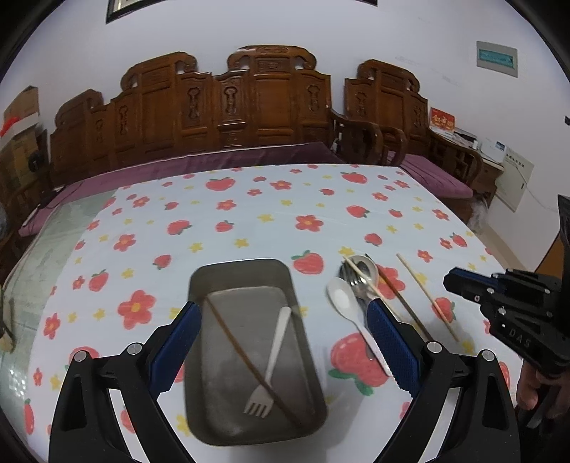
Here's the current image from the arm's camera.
> Can you estimate how far the pale chopstick seen at (x=428, y=295) is from the tabletop seen at (x=249, y=214)?
37.0 centimeters or so.
> Order the pale chopstick seen at (x=428, y=295) and the carved wooden bench seen at (x=249, y=107) by distance to the camera: which is closest?
The nearer one is the pale chopstick.
> Tell me the distance from the camera to the thin pale stick seen at (x=360, y=272).
The depth is 29.2 centimeters.
> How far back from the lens is the tabletop seen at (x=249, y=214)?
About 44.7 centimeters.
> What's the as-the-crow-flies distance from the metal tray seen at (x=235, y=271) to the white fork seen at (x=276, y=342)?
Approximately 10.4 centimeters.
> Please compute the straight-line distance between the thin pale stick seen at (x=360, y=272) and the purple cushion seen at (x=249, y=157).
They're about 92.0 centimeters apart.
> which one closer to camera, the white spoon seen at (x=342, y=299) or the purple cushion seen at (x=249, y=157)?
The white spoon is the nearer one.
